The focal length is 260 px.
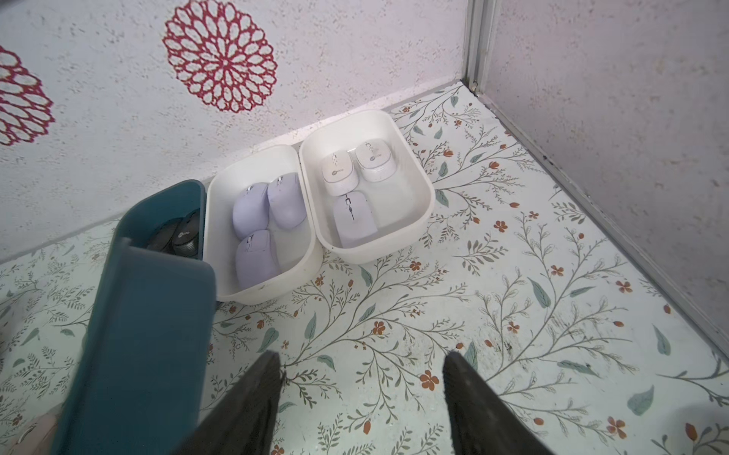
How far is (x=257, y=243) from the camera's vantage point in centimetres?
39.5

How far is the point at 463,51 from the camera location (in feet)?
1.856

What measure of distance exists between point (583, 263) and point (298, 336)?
368 millimetres

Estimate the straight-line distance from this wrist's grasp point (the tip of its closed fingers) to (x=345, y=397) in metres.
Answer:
0.242

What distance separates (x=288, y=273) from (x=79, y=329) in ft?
1.379

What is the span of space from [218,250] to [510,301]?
16.11 inches

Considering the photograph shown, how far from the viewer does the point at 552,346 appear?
0.275m

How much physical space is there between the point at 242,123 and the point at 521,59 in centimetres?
54.3

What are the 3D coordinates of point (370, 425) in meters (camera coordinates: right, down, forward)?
(0.010, 0.204, 0.275)

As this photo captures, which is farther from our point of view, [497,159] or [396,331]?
[497,159]

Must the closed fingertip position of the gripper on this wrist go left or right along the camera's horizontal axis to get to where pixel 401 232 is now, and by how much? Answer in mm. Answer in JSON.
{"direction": "right", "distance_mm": 49}

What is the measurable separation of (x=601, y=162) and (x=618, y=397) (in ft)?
0.911

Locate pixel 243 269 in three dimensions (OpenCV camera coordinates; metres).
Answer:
(-0.173, 0.063, 0.373)

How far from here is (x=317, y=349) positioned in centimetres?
32.9

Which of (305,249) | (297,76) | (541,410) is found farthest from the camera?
(297,76)

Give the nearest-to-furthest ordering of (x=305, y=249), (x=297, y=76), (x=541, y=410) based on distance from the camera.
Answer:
(x=541, y=410) < (x=305, y=249) < (x=297, y=76)

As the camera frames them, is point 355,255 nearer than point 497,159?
Yes

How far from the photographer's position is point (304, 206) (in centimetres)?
43.8

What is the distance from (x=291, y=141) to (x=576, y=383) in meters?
0.616

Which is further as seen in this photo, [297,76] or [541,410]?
[297,76]

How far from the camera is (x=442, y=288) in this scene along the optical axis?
0.332 metres

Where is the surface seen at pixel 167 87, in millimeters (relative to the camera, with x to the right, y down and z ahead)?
(-355, -233, 466)

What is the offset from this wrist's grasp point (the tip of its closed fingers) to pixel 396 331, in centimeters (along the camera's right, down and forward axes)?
(4.3, 7.5, 22.3)

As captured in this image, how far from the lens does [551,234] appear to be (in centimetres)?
33.3

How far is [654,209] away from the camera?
31.3 centimetres

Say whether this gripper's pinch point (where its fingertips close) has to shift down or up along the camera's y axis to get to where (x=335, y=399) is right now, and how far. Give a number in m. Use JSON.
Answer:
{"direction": "down", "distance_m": 0.139}

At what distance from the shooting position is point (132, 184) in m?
0.574
